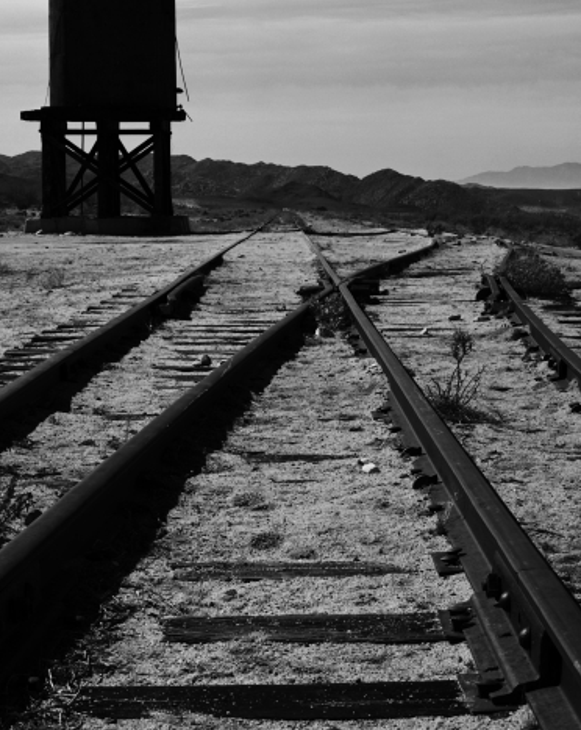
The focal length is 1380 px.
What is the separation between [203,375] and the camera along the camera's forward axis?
335 inches

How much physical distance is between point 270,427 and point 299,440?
0.36 m

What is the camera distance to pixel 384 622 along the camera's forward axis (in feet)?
13.3

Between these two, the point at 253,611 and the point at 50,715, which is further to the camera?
the point at 253,611

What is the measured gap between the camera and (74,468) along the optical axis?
612cm

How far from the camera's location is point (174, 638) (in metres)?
3.95

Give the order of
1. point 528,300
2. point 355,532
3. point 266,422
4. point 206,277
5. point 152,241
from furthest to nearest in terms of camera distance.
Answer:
point 152,241 → point 206,277 → point 528,300 → point 266,422 → point 355,532

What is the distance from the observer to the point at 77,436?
683 centimetres

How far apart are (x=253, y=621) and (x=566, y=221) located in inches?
2433

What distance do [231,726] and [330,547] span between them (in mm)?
1491

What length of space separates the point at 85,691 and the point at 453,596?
1258 millimetres

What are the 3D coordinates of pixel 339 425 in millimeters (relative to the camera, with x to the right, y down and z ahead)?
(251, 310, 7014)

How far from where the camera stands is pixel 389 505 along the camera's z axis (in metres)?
5.39

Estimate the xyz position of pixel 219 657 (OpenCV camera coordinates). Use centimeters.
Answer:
(-20, 81, 382)

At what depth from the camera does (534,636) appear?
359 cm

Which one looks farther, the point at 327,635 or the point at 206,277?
the point at 206,277

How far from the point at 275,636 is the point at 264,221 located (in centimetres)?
4094

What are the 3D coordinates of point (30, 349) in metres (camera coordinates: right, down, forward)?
(-1.85, -0.11, 9.83)

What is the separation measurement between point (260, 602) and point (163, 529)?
876 millimetres

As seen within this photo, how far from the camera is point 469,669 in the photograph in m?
3.69

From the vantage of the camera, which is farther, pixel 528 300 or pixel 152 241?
pixel 152 241

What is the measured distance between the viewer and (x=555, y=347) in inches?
350

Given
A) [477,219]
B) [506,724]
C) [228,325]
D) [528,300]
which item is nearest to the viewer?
[506,724]
